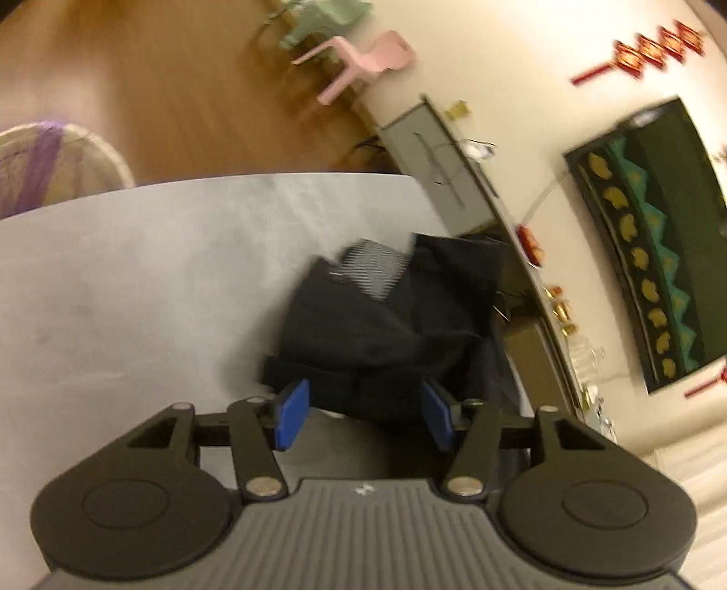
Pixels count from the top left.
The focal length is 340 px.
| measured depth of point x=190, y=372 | 153 mm |
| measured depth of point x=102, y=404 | 108 mm |
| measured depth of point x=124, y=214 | 148 mm |
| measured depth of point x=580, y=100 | 1292 mm |
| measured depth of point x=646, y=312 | 1352 mm |
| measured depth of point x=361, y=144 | 1640 mm |
